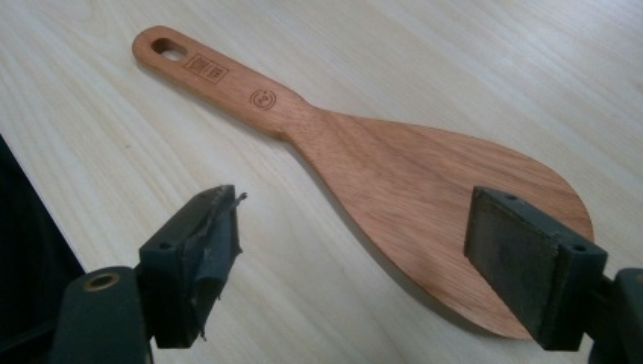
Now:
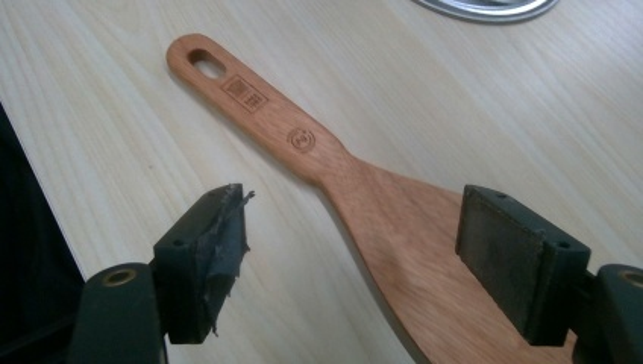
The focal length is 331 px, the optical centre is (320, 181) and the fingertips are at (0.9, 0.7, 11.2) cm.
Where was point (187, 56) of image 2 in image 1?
[150, 46]
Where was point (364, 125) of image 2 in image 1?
[323, 80]
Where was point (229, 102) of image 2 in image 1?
[193, 78]
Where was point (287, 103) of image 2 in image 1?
[245, 70]
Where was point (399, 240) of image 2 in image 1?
[368, 174]
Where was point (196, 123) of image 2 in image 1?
[166, 103]
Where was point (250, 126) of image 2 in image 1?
[214, 95]
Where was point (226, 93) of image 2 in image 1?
[189, 70]
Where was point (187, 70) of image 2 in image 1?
[152, 57]
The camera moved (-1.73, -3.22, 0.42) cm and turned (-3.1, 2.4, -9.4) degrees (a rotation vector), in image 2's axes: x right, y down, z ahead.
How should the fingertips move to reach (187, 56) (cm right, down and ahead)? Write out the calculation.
Same point in image 1: (150, 46)
Lens distortion: small
Without the rotation = (150, 46) rotated by (3.1, -2.4, 9.4) degrees = (155, -7)
Shift in y = -7 - 56 = -63 px
Pixels from centre = -7 - 181 = -188 px
Depth = (focal length × move down - pixels from centre × move ahead) / shift = (331 × (-3.22) - (-188) × 0.42) / (-63) = (-1065.82 - (-78.96)) / (-63) = -986.86 / (-63) = 15.7 cm
Right of the camera = (x - centre x) × depth / focal length = (187 - 320) × 15.7 / 331 = -6.3 cm
Down from the camera = (y - centre y) × depth / focal length = (56 - 181) × 15.7 / 331 = -5.9 cm
From the fingertips = (right, down, depth) - fingertips = (-6.3, -5.9, 15.7) - (0.9, 0.7, 11.2) = (-7.2, -6.6, 4.5) cm
Between the fingers? no
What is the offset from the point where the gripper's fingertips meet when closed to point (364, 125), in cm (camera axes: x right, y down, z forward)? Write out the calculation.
Same point in image 1: (323, 80)
Lens distortion: small
Without the rotation = (323, 80) rotated by (3.1, -2.4, 9.4) degrees = (327, 61)
Shift in y = 61 - 125 = -64 px
Pixels from centre = 61 - 181 = -120 px
Depth = (focal length × move down - pixels from centre × move ahead) / shift = (331 × (-3.22) - (-120) × 0.42) / (-64) = (-1065.82 - (-50.4)) / (-64) = -1015.42 / (-64) = 15.9 cm
Right of the camera = (x - centre x) × depth / focal length = (364 - 320) × 15.9 / 331 = 2.1 cm
Down from the camera = (y - centre y) × depth / focal length = (125 - 181) × 15.9 / 331 = -2.7 cm
From the fingertips = (right, down, depth) - fingertips = (2.1, -2.7, 15.9) - (0.9, 0.7, 11.2) = (1.2, -3.4, 4.7) cm
Between the fingers? no
